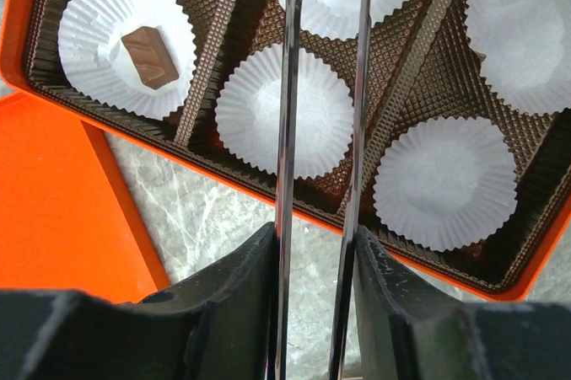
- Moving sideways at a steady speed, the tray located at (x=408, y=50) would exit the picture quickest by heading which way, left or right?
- Right.
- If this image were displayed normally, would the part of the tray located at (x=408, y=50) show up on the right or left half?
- Right.
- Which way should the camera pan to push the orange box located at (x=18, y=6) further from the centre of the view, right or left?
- Right.
